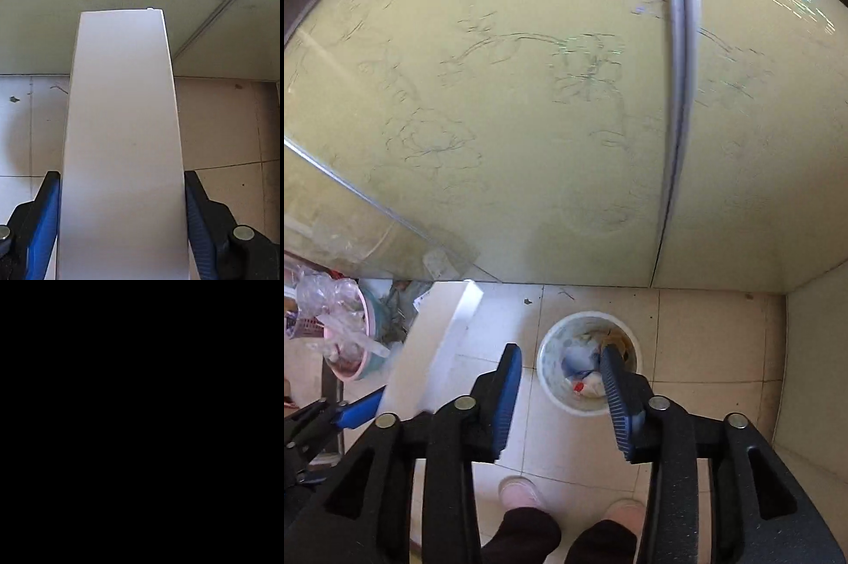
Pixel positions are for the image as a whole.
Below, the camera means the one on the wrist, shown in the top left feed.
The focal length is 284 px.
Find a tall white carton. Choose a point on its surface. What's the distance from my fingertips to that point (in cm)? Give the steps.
Where the fingertips would meet: pixel (121, 181), depth ≈ 13.1 cm
Tall white carton: pixel (122, 134), depth ≈ 12.2 cm
Forward = object depth − fingertip depth = 12.2 − 13.1 = -0.9 cm
Right of the fingertips ≈ 0.0 cm
Down from the fingertips ≈ -2.3 cm
Straight-line distance = √(forward² + right² + down²) = √((-0.9)² + 0.0² + (-2.3)²) = 2.5 cm
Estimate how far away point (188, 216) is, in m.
0.10
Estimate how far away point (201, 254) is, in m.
0.08
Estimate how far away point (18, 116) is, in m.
0.57
